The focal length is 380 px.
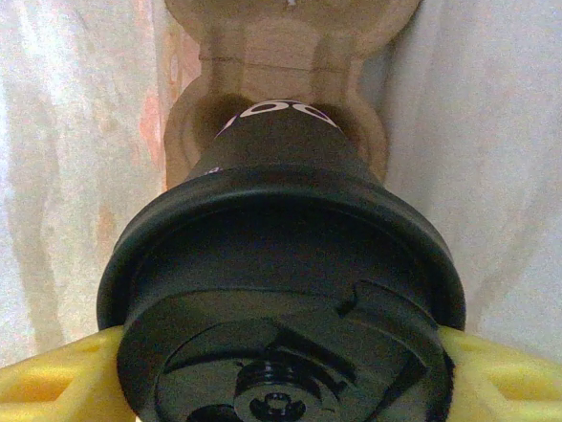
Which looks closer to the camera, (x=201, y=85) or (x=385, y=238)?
(x=385, y=238)

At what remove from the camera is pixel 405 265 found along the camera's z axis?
7.9 centimetres

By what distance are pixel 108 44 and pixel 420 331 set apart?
0.18 m

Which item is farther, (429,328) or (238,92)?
(238,92)

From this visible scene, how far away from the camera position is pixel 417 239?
0.255 ft

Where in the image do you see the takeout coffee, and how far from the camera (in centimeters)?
[287, 264], 6.7 centimeters

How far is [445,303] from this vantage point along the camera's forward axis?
0.09 meters

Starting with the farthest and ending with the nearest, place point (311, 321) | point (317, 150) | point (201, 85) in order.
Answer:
1. point (201, 85)
2. point (317, 150)
3. point (311, 321)

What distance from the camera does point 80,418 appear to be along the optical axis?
0.211 feet

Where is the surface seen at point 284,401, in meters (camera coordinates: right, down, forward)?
(0.001, 0.039, 0.077)

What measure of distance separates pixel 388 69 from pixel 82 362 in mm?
185

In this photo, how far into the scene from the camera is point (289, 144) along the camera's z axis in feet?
0.35

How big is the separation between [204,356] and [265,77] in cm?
12.2

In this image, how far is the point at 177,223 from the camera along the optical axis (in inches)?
2.96

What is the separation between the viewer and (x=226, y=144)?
0.378ft

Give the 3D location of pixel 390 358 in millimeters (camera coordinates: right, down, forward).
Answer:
(21, 28, 73)

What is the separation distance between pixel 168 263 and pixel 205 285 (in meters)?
0.01

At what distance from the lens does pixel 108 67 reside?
18.3 centimetres

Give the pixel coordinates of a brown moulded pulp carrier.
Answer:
(287, 14)
